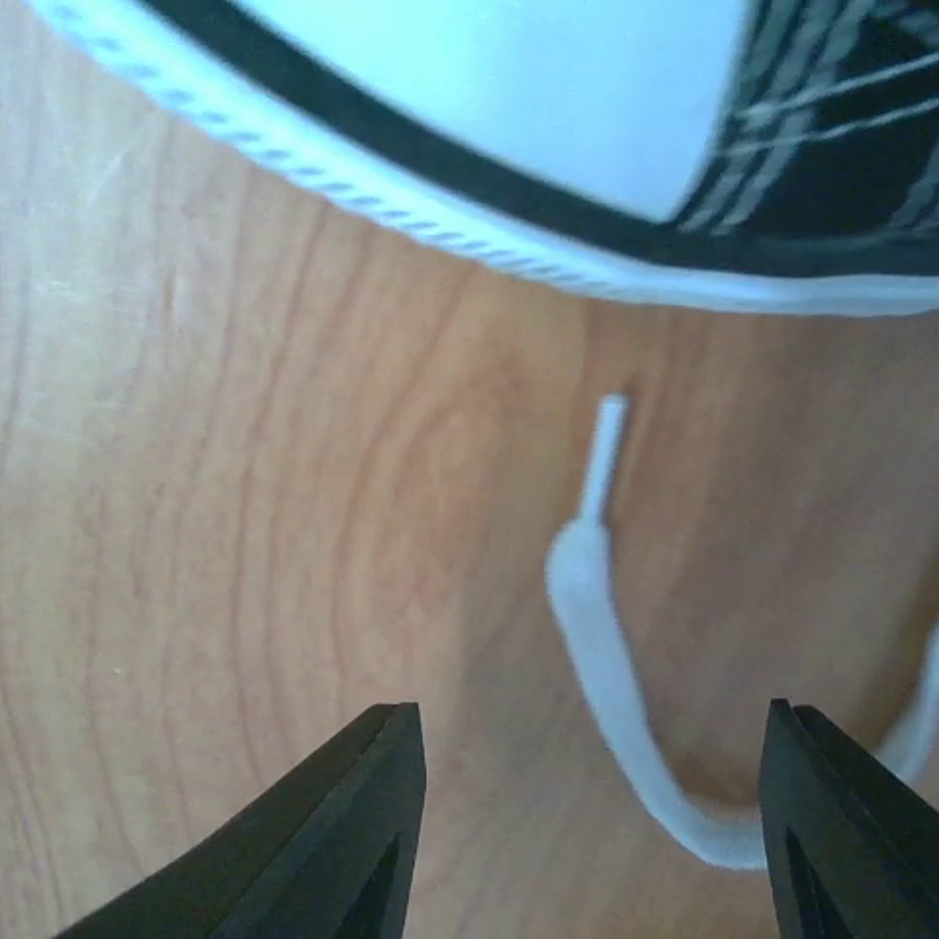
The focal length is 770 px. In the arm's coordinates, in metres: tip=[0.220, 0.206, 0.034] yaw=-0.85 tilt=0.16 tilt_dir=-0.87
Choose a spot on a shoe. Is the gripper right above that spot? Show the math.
Shoe: pixel (724, 155)
Spot straight below the gripper: (569, 627)
Offset right in the picture ≈ 0.007 m
Offset up in the picture ≈ 0.068 m
Picture right, in the arm's axes = (cos(yaw), sin(yaw)) = (cos(-0.85), sin(-0.85)) = (0.660, -0.751)
Picture up, in the arm's axes = (-sin(yaw), cos(yaw)) = (0.751, 0.660)
Move = offset right × picture right + offset up × picture up = 0.007 × (0.660, -0.751) + 0.068 × (0.751, 0.660) = (0.056, 0.040) m
Goal = tip + move = (0.220, 0.206) + (0.056, 0.040) = (0.276, 0.246) m
Length of the move = √(0.056² + 0.040²) = 0.069 m
Lined up (within 0.02 m)? 0.069 ≥ 0.02, so no
